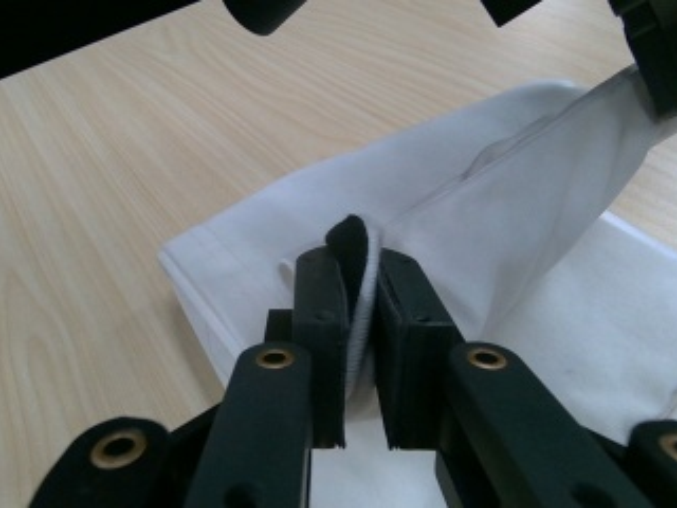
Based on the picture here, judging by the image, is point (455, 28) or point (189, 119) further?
point (455, 28)

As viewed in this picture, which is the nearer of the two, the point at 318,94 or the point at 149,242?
the point at 149,242

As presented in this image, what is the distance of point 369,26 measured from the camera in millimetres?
377

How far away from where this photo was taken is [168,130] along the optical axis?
0.304 m

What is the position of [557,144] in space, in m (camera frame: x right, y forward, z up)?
(0.064, 0.139, 0.032)

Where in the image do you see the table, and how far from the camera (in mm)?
[20,231], 249 mm

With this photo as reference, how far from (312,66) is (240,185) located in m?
0.134

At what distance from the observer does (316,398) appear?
77mm

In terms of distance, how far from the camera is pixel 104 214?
0.832ft

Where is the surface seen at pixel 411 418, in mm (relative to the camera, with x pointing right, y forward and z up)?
(12, 79, -28)

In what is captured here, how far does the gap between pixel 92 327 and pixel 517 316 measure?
0.607 ft

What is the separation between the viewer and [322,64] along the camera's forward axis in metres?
0.343

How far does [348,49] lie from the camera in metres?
0.356

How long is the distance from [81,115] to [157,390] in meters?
0.241

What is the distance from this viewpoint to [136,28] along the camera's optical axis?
0.413m

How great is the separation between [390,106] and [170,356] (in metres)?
0.206

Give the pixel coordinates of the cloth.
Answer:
(284, 227)

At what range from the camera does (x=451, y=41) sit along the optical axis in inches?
13.81
